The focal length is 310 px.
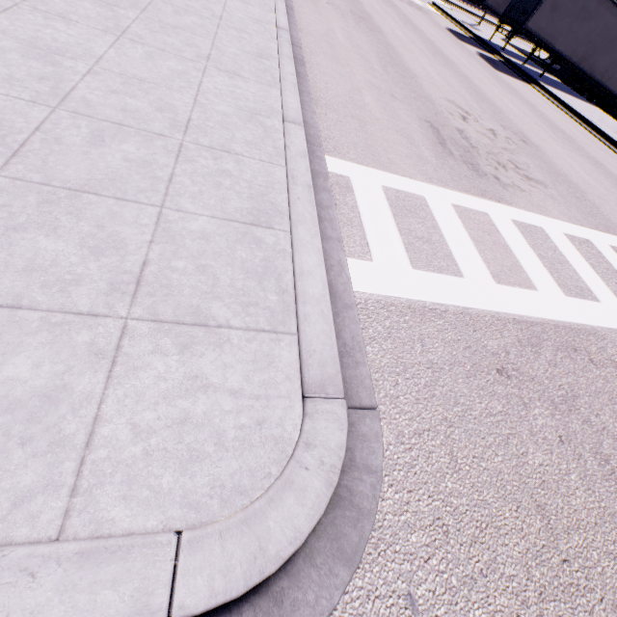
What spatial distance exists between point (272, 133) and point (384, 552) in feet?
15.9

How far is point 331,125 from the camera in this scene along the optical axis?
230 inches

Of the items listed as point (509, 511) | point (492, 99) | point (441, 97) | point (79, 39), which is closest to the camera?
point (509, 511)

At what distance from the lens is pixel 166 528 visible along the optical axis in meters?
1.59

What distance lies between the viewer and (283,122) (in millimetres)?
4664

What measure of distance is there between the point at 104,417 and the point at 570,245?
7.84 meters

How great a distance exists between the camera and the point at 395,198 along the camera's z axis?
196 inches

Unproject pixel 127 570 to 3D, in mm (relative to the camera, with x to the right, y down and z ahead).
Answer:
(-845, 1224, 1442)

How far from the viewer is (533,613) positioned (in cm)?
212

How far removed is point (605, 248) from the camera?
21.5 ft

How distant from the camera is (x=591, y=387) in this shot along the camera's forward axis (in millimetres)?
3727

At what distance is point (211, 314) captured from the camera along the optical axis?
239 cm

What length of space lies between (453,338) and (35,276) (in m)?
3.81

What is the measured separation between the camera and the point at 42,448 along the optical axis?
63.8 inches

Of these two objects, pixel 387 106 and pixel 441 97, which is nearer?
pixel 387 106

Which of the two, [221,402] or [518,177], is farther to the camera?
[518,177]

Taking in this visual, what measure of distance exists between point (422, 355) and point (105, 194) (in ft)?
11.1

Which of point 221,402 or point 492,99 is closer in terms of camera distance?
point 221,402

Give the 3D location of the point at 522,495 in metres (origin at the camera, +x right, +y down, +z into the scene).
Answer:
(1.81, 1.58, 2.61)

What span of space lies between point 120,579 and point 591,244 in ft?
28.9

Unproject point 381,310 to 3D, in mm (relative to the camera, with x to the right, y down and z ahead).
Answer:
(796, 26, 3375)

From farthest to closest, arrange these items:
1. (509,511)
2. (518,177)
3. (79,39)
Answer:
1. (518,177)
2. (79,39)
3. (509,511)

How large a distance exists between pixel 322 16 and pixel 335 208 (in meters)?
11.7
